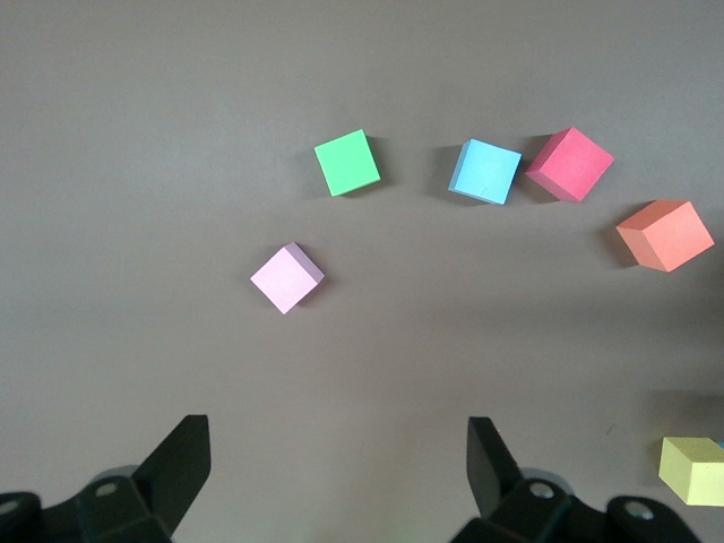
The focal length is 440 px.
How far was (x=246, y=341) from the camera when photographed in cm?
61.9

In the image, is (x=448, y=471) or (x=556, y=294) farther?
(x=448, y=471)

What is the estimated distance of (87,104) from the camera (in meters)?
0.571

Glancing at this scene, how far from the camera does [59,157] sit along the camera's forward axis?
585 millimetres

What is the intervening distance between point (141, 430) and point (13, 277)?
285mm

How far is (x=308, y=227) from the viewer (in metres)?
0.586

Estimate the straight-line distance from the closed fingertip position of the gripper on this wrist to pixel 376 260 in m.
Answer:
0.434

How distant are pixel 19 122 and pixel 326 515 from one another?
70.0 centimetres

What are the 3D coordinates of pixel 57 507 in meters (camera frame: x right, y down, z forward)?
(-0.076, 0.057, 0.107)

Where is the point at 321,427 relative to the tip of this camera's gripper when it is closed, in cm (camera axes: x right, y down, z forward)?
(-5.3, 15.7, 47.2)

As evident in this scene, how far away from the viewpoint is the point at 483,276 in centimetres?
58.5

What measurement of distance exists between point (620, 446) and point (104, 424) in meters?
0.756

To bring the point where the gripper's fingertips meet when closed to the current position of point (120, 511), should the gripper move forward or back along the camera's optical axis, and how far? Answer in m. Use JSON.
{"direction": "back", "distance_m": 0.068}

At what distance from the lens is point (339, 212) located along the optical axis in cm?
58.0

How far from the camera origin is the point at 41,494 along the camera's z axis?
67.9cm

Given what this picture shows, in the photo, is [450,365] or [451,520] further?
[451,520]

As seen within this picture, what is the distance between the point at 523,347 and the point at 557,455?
172mm

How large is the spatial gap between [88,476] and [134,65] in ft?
1.986

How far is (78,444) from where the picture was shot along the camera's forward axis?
66.1 cm

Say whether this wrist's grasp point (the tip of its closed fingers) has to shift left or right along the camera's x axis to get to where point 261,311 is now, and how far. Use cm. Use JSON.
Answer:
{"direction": "left", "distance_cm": 13.4}

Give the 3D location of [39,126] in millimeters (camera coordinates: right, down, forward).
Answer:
(-435, -200, 579)

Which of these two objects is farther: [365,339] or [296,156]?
[365,339]

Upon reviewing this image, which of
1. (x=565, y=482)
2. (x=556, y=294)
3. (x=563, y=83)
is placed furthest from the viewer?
(x=565, y=482)

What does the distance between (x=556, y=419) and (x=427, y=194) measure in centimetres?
36.5

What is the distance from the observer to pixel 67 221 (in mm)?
601

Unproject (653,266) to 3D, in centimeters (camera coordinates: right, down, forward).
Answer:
(35.6, -1.2, 53.8)

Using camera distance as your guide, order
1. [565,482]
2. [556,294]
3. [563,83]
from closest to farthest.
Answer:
[563,83]
[556,294]
[565,482]
